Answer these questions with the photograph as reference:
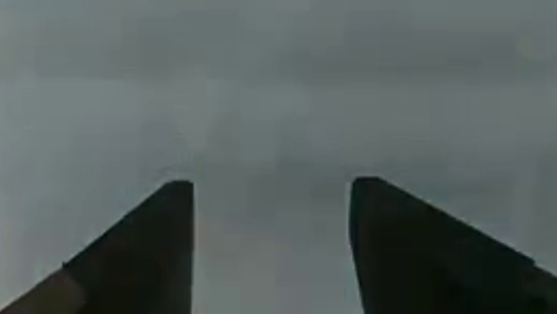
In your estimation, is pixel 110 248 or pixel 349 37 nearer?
pixel 110 248

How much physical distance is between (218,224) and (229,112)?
0.070 feet

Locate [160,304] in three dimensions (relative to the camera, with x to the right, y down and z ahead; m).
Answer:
(-0.013, 0.015, 0.073)

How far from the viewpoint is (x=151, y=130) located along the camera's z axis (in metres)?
0.127

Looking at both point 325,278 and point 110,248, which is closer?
point 110,248

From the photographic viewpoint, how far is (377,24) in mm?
120

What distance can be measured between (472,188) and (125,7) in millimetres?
69

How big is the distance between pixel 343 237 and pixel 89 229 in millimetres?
48

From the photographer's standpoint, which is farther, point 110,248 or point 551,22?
point 551,22

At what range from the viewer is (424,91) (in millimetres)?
123

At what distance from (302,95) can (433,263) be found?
2.03 inches

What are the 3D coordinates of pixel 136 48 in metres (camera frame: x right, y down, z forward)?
(-0.026, -0.020, 0.123)

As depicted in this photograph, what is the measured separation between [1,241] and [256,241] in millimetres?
50

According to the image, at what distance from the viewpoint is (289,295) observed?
0.442 feet

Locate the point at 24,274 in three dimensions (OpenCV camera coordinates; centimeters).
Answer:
(-5.0, 2.3, 13.6)

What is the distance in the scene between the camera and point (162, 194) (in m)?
0.099

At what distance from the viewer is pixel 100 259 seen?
7.6 cm

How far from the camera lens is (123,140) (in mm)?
128

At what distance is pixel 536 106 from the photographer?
0.404 ft

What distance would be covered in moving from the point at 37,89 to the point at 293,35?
0.048 metres

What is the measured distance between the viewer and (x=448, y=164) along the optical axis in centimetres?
12.6
